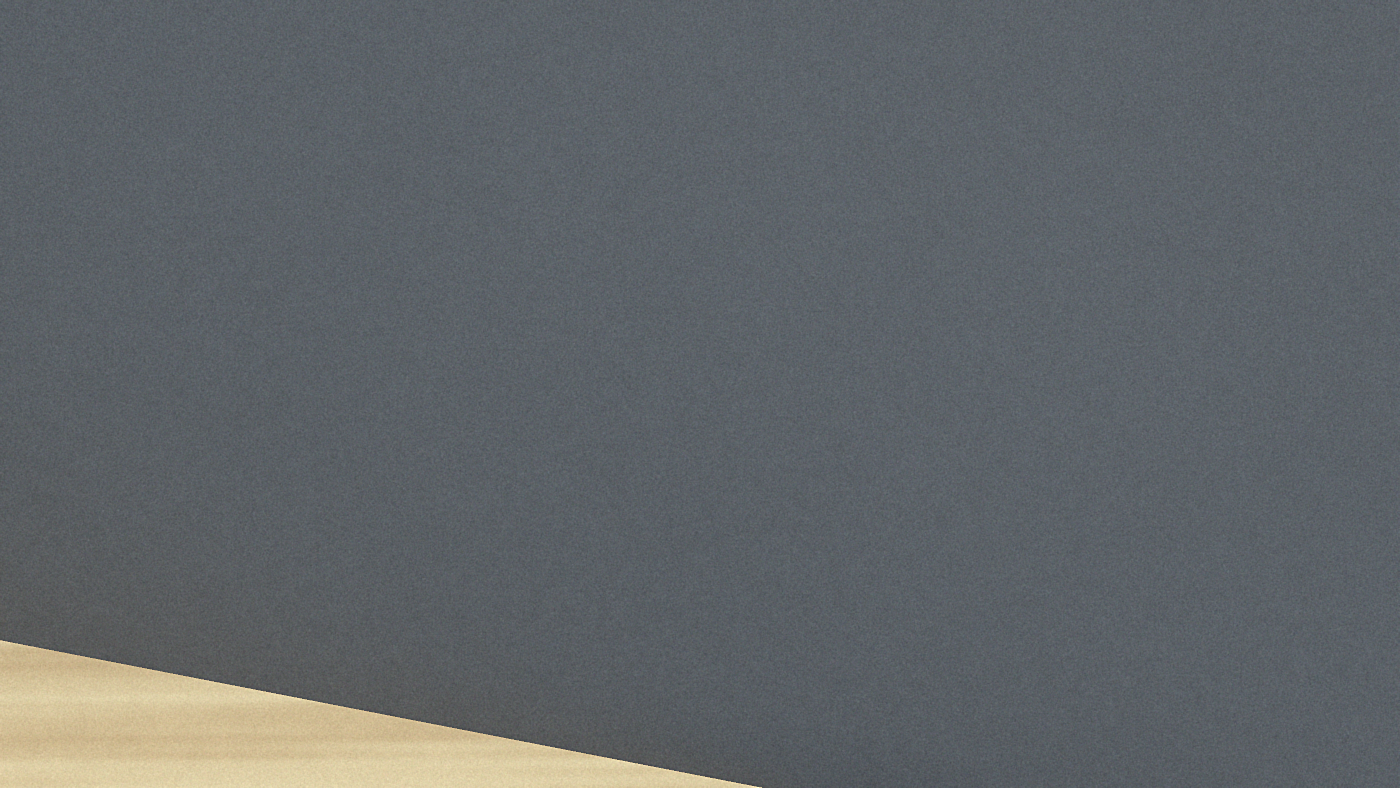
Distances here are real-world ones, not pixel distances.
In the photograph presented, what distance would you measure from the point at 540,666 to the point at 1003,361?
81mm

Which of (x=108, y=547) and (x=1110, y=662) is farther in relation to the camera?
(x=108, y=547)

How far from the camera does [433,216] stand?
0.285 m

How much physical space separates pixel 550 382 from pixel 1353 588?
0.312 feet

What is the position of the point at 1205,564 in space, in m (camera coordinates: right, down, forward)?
(0.057, 0.019, 0.282)

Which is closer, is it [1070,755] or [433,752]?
[1070,755]

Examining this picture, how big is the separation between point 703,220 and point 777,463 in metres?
0.033

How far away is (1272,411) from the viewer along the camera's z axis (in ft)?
0.879

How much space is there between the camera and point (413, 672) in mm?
328

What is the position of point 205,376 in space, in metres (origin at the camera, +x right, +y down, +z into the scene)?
(-0.062, -0.002, 0.309)

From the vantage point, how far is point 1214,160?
253mm

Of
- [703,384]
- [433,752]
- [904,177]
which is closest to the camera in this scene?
[904,177]

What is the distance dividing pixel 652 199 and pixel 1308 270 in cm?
7.1

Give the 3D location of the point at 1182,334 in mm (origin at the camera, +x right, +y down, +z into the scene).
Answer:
(52, -6, 266)

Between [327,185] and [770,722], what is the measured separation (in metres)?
0.088

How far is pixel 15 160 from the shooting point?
0.299 metres

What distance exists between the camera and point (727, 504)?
29.7 centimetres

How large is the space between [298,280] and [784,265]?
6.1 cm

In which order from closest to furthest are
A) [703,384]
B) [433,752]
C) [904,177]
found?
1. [904,177]
2. [703,384]
3. [433,752]

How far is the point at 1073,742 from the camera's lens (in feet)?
0.990

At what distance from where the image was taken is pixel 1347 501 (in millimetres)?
271

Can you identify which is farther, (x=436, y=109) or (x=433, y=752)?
(x=433, y=752)

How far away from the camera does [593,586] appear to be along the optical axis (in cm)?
31.0
